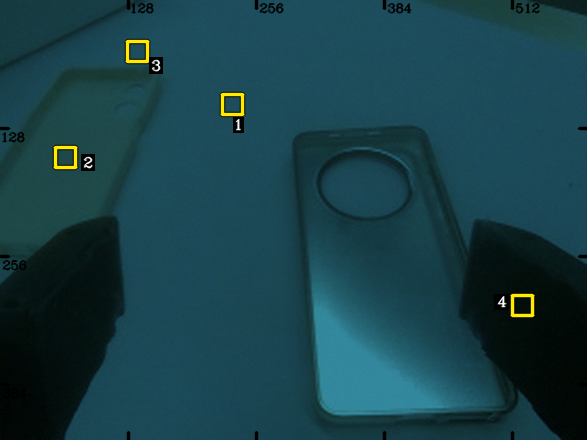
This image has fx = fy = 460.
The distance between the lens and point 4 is 8.4 cm.
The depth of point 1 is 31.6 cm.
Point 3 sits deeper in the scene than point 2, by 7.8 cm.
